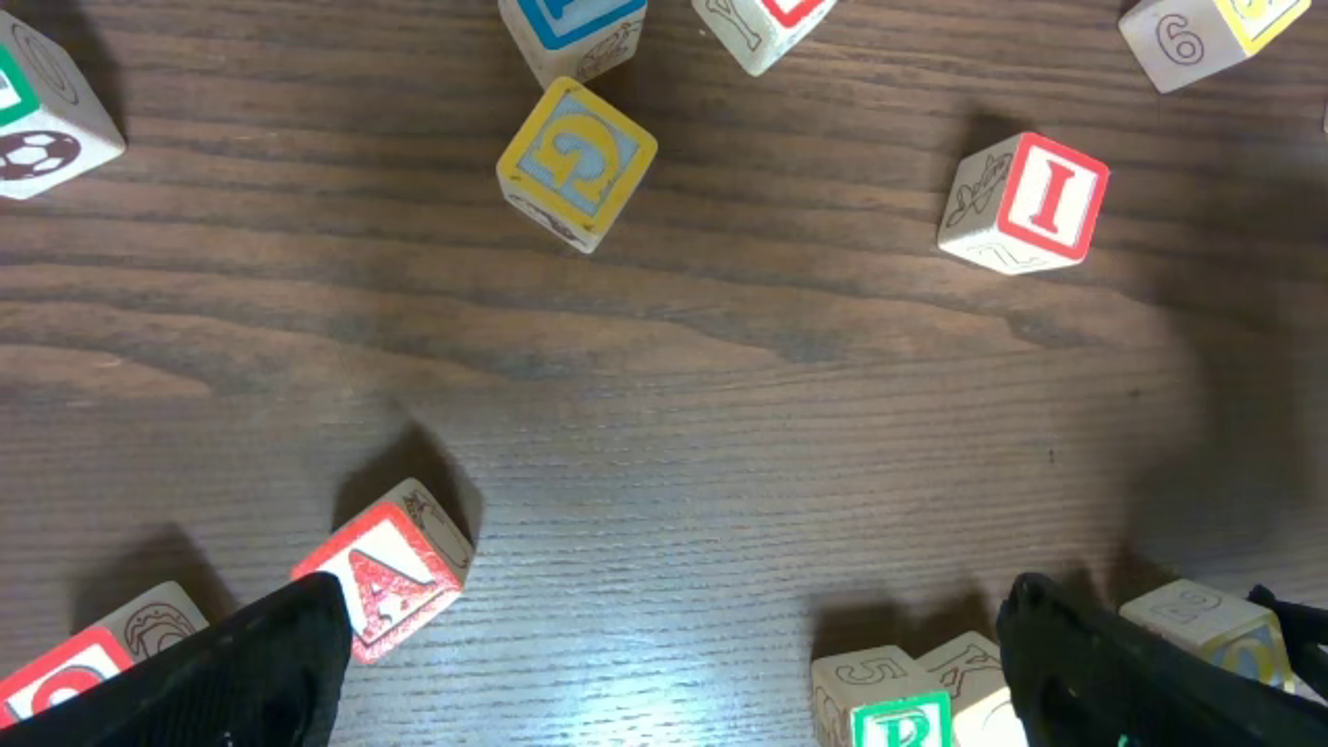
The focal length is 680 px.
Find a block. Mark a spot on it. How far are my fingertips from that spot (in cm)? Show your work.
Where the fingertips would meet: pixel (663, 612), depth: about 9.5 cm
Block: pixel (577, 156), depth: about 16.7 cm
Forward = object depth - fingertip depth = 16.7 - 9.5 = 7.2 cm
Right of the fingertips: about -2.2 cm
Down from the fingertips: about -8.7 cm
Straight-line distance = sqrt(forward^2 + right^2 + down^2) = sqrt(7.2^2 + (-2.2)^2 + (-8.7)^2) = 11.5 cm
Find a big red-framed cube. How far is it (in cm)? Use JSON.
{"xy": [90, 656], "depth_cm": 15.1}
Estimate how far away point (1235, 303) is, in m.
0.237
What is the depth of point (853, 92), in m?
0.210
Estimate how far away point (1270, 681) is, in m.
0.206
